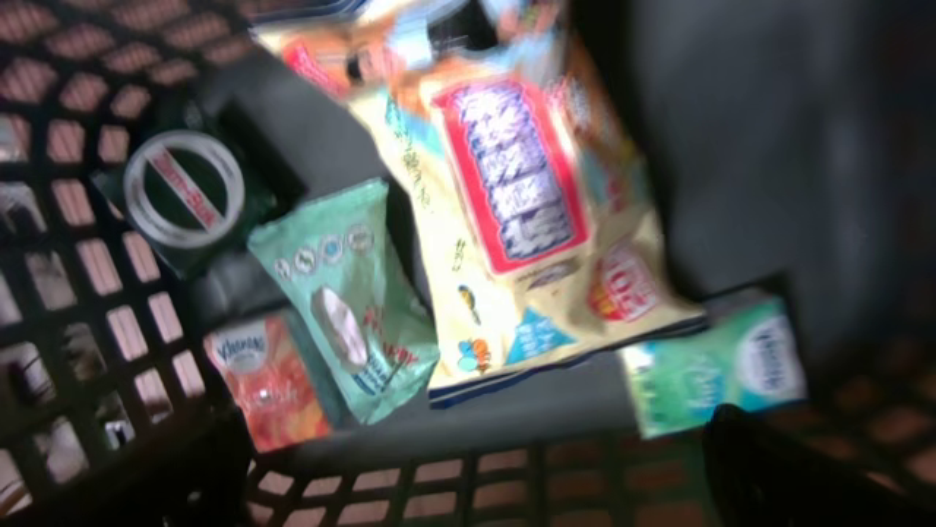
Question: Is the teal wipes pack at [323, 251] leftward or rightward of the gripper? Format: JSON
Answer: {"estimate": "left"}

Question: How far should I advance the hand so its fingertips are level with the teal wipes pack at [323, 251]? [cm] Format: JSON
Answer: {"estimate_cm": 13.8}

